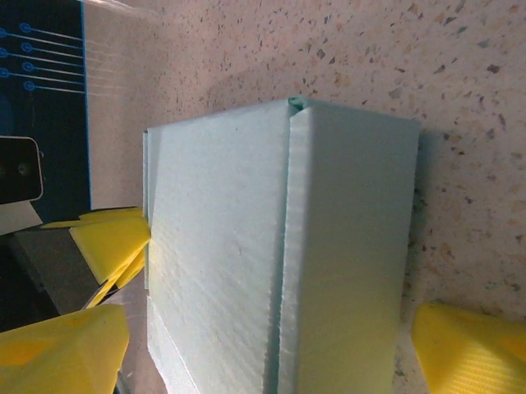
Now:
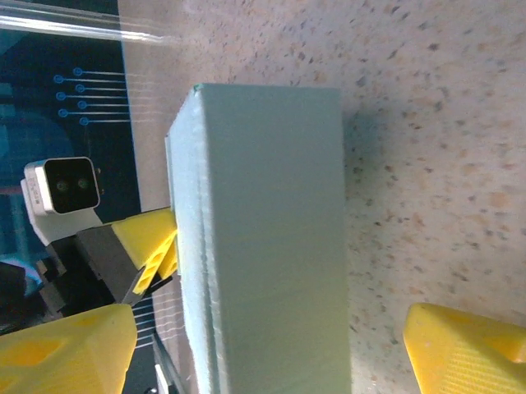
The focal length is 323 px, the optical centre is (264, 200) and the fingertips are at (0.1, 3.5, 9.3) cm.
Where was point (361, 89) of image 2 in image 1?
[393, 102]
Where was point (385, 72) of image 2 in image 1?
[427, 87]
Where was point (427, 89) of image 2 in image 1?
[479, 113]
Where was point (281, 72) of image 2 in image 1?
[292, 67]
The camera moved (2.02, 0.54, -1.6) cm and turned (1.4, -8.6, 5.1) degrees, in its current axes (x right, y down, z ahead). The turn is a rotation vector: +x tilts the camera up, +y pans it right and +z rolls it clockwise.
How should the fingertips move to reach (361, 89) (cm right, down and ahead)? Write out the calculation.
Same point in image 1: (393, 102)
Lens distortion: small
With the camera's turn undone = (393, 102) rotated by (-1.4, 8.6, -5.1) degrees = (442, 90)
Disparity in x = 442 - 361 = 81 px
Pixels from centre = 442 - 264 = 178 px
Depth = (focal length * move right - pixels from centre * move ahead) / disparity = (323 * 2.02 - 178 * (-1.6)) / 81 = (652.46 - (-284.8)) / 81 = 937.26 / 81 = 11.6 cm
Right of the camera = (x - centre x) * depth / focal length = (361 - 264) * 11.6 / 323 = 3.5 cm
Down from the camera = (y - centre y) * depth / focal length = (89 - 200) * 11.6 / 323 = -4.0 cm
From the fingertips = (right, down, depth) - fingertips = (3.5, -4.0, 11.6) - (0.1, 3.5, 9.3) = (3.4, -7.5, 2.3) cm
Between the fingers? no
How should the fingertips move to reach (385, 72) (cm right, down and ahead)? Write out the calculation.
Same point in image 1: (427, 87)
Lens distortion: small
With the camera's turn undone = (427, 87) rotated by (-1.4, 8.6, -5.1) degrees = (480, 69)
Disparity in x = 480 - 385 = 95 px
Pixels from centre = 480 - 264 = 216 px
Depth = (focal length * move right - pixels from centre * move ahead) / disparity = (323 * 2.02 - 216 * (-1.6)) / 95 = (652.46 - (-345.6)) / 95 = 998.06 / 95 = 10.5 cm
Right of the camera = (x - centre x) * depth / focal length = (385 - 264) * 10.5 / 323 = 3.9 cm
Down from the camera = (y - centre y) * depth / focal length = (72 - 200) * 10.5 / 323 = -4.2 cm
From the fingertips = (right, down, depth) - fingertips = (3.9, -4.2, 10.5) - (0.1, 3.5, 9.3) = (3.8, -7.7, 1.2) cm
Between the fingers? no
